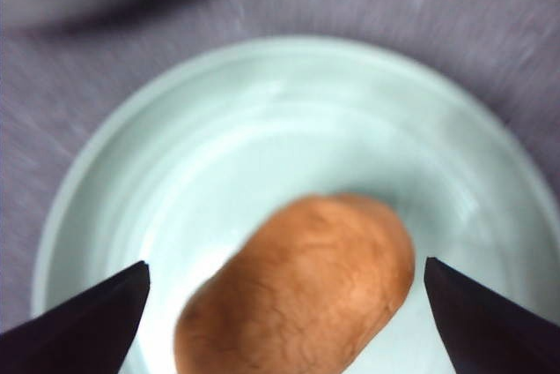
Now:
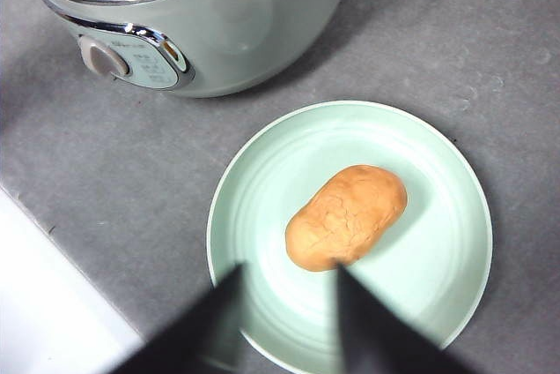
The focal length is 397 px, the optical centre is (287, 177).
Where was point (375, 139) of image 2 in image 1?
[354, 119]
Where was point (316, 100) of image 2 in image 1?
[246, 34]
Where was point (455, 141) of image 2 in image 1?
[507, 123]
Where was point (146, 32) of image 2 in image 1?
out of view
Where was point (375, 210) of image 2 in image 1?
[346, 316]
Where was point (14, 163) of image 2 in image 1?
out of view
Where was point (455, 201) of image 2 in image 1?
[504, 250]
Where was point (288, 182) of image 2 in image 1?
[191, 198]
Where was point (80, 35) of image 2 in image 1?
out of view
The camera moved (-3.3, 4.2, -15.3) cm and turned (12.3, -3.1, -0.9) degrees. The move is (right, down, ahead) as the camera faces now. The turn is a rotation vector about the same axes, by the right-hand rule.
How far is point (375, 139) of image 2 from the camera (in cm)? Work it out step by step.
In image 1: (354, 119)
Lens distortion: small
Without the rotation = (354, 119) rotated by (-12.3, 3.1, 0.9) degrees = (376, 206)
Parallax in y = 206 - 139 = 67 px
Pixels from centre = 206 - 177 = 29 px
Depth = (focal length * move down - pixels from centre * move ahead) / parallax = (397 * 4.2 - 29 * (-15.3)) / 67 = (1667.4 - (-443.7)) / 67 = 2111.1 / 67 = 31.5 cm
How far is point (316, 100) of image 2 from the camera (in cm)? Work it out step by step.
In image 1: (246, 34)
Lens distortion: small
Without the rotation = (246, 34) rotated by (-12.3, 3.1, 0.9) degrees = (271, 125)
Parallax in x = 271 - 316 = -45 px
Pixels from centre = 271 - 287 = -16 px
Depth = (focal length * move right - pixels from centre * move ahead) / parallax = (397 * (-3.3) - (-16) * (-15.3)) / (-45) = (-1310.1 - 244.8) / (-45) = -1554.9 / (-45) = 34.6 cm
